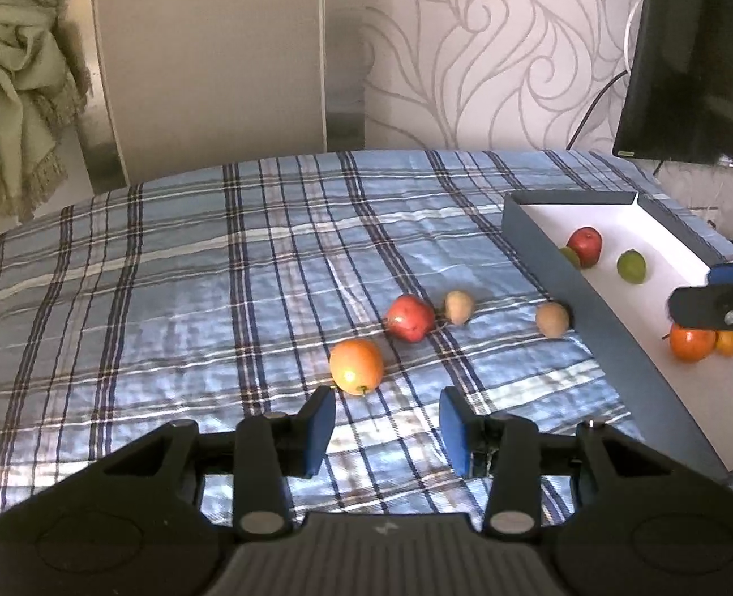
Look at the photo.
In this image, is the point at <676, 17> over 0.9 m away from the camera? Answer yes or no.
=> No.
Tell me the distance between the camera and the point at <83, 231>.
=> About 0.369 m.
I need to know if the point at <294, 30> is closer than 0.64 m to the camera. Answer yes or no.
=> Yes.
